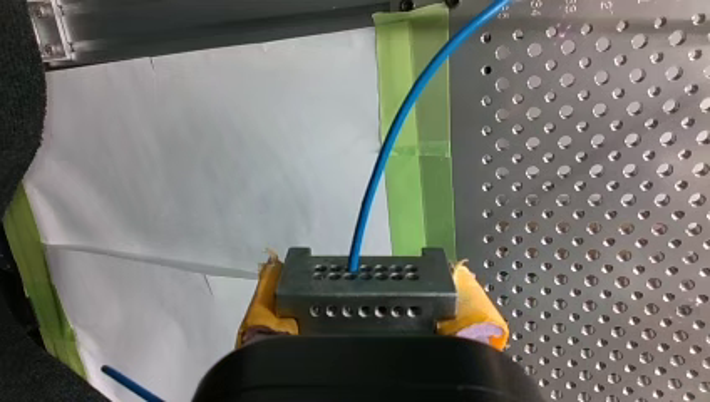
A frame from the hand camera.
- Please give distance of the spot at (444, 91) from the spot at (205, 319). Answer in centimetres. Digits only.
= 31
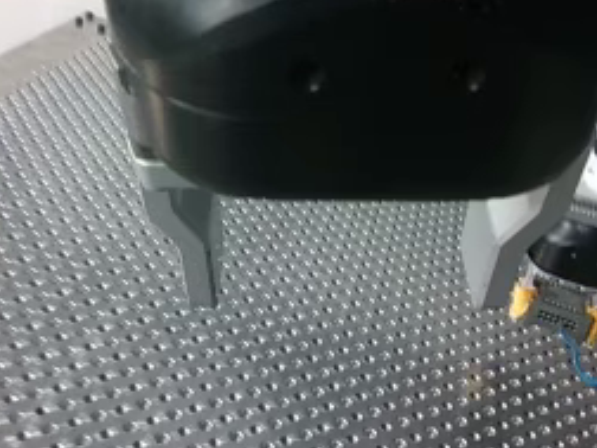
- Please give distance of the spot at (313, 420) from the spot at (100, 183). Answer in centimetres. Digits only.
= 30
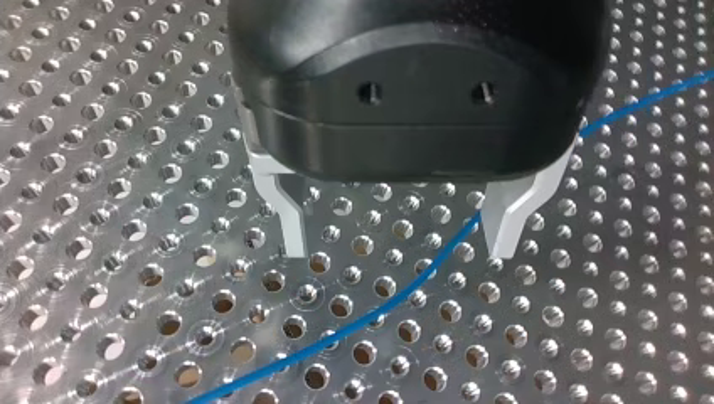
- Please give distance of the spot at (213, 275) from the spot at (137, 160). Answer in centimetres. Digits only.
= 6
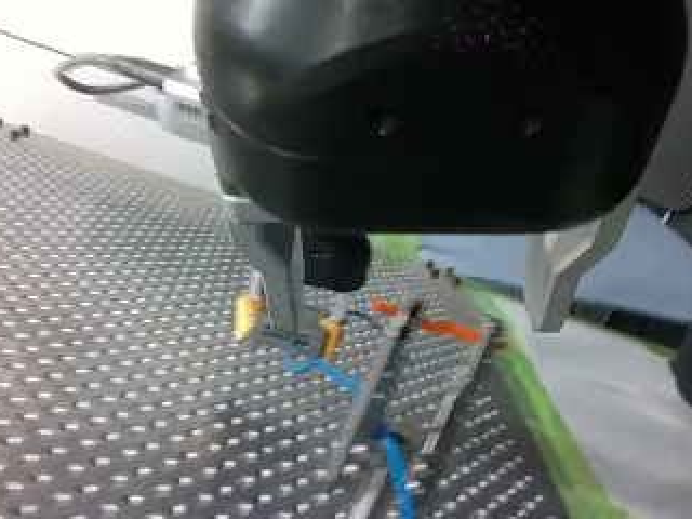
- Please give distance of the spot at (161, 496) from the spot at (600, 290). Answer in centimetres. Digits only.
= 78
